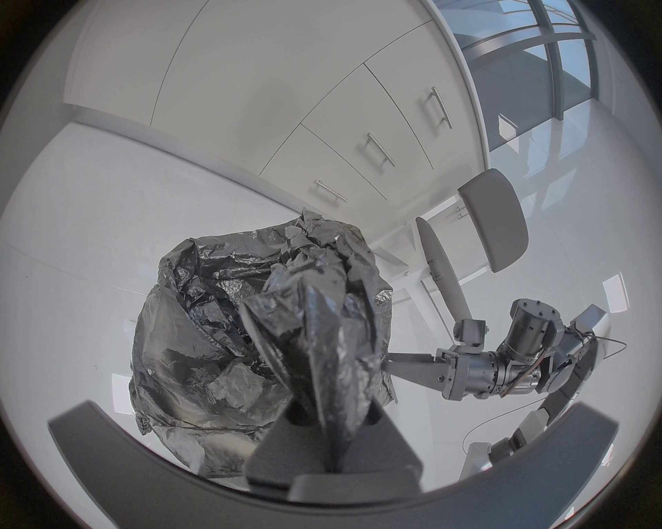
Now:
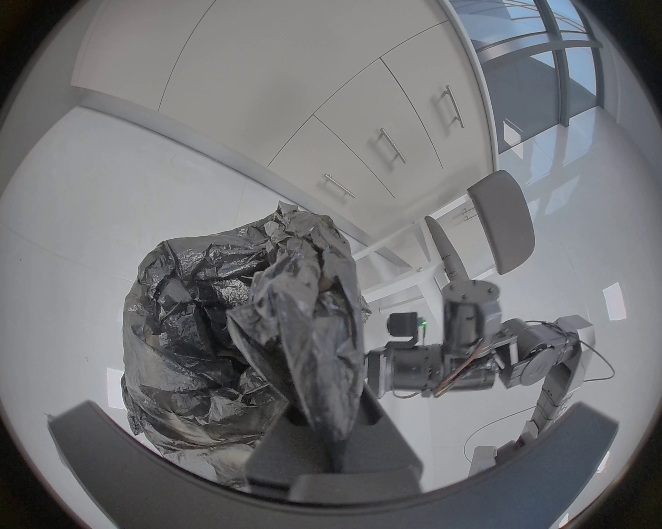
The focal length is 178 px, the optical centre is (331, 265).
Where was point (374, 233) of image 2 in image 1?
[368, 235]
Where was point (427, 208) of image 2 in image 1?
[419, 209]
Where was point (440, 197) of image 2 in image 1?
[432, 197]
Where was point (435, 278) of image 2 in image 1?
[422, 281]
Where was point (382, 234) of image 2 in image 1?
[376, 235]
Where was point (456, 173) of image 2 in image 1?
[447, 173]
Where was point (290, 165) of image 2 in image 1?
[281, 172]
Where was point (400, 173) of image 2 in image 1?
[390, 176]
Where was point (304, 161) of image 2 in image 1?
[295, 168]
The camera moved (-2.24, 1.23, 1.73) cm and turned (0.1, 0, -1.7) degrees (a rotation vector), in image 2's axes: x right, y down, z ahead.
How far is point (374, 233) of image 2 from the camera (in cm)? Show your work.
Same point in image 1: (368, 235)
Lens distortion: small
Corrected for the turn = (368, 235) rotated by (-0.1, 0, 1.7) degrees = (369, 236)
Shift in x = 369 - 374 = -5 px, too small to triangulate
Depth ~ 89.9 cm
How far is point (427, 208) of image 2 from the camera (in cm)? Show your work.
Same point in image 1: (419, 209)
Lens distortion: too large to triangulate
Depth ~ 74.8 cm
